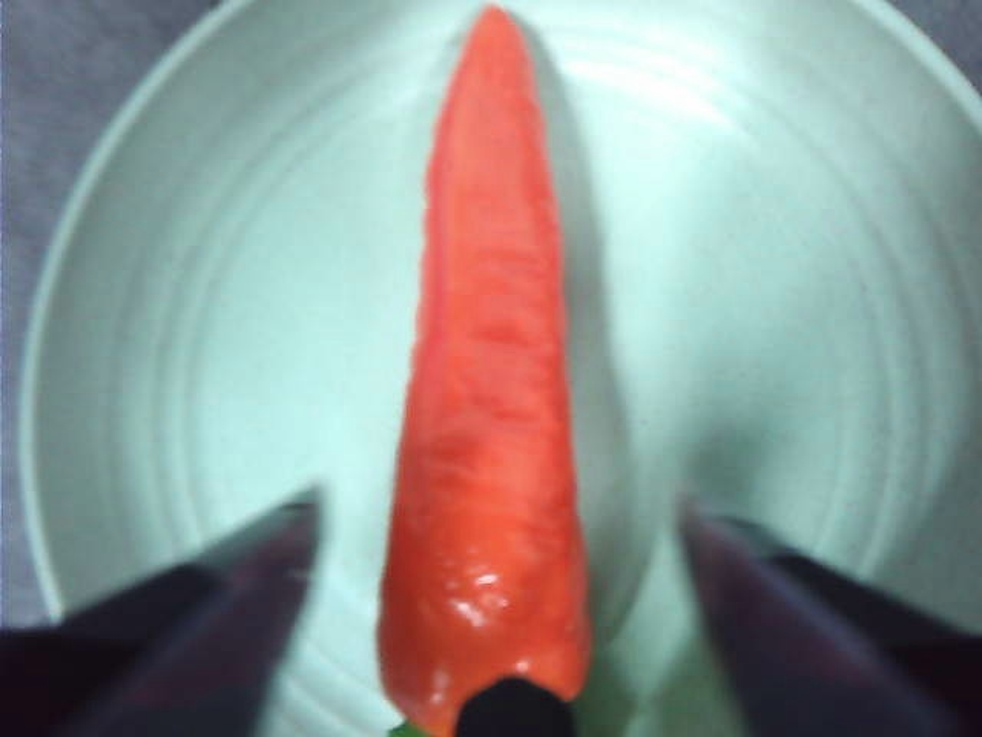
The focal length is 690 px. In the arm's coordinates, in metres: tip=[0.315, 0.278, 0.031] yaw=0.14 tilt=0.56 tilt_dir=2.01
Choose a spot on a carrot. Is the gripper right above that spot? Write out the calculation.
Carrot: at (491, 430)
Spot straight below the gripper: (502, 500)
Gap right in the image ~ 0.001 m
Gap up in the image ~ 0.012 m
Image right, in the arm's axes = (cos(yaw), sin(yaw)) = (cos(0.14), sin(0.14)) = (0.990, 0.140)
Image up, in the arm's axes = (-sin(yaw), cos(yaw)) = (-0.140, 0.990)
Move = gap right * image right + gap up * image up = 0.001 * (0.990, 0.140) + 0.012 * (-0.140, 0.990) = (-0.001, 0.012) m
New position = tip + move = (0.315, 0.278) + (-0.001, 0.012) = (0.314, 0.290) m
Distance to move = sqrt((-0.001)**2 + 0.012**2) = 0.012 m
Lined up (within 0.02 m)? 0.012 < 0.02, so yes
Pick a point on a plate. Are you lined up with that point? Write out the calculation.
Plate: at (769, 231)
Spot straight below the gripper: (502, 500)
Gap right in the image ~ 0.053 m
Gap up in the image ~ 0.056 m
Image right, in the arm's axes = (cos(yaw), sin(yaw)) = (cos(0.14), sin(0.14)) = (0.990, 0.140)
Image up, in the arm's axes = (-sin(yaw), cos(yaw)) = (-0.140, 0.990)
Move = gap right * image right + gap up * image up = 0.053 * (0.990, 0.140) + 0.056 * (-0.140, 0.990) = (0.045, 0.063) m
New position = tip + move = (0.315, 0.278) + (0.045, 0.063) = (0.360, 0.341) m
Distance to move = sqrt(0.045**2 + 0.063**2) = 0.077 m
Lined up (within 0.02 m)? 0.077 >= 0.02, so no
